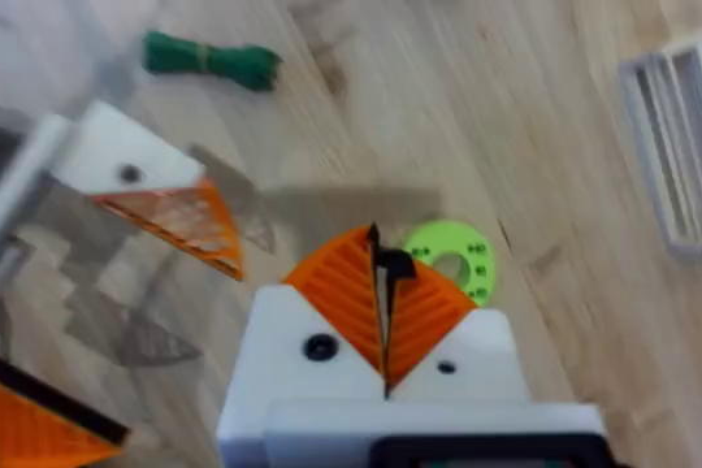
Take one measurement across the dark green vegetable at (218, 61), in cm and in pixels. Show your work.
True size ≈ 9.7 cm
Edge pixels: (144, 48), (276, 72)
Size in the image = √((276 - 144)² + (72 - 48)²) = 134 px
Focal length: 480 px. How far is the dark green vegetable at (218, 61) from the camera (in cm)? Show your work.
Depth = focal length · true size / size in the image = 480 · 9.7 / 134 = 34.7 cm
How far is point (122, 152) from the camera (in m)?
0.21
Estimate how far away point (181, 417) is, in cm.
40.0
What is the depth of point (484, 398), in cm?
12.7
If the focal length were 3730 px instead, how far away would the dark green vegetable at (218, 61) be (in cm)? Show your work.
Depth = focal length · true size / size in the image = 3730 · 9.7 / 134 = 270.0 cm
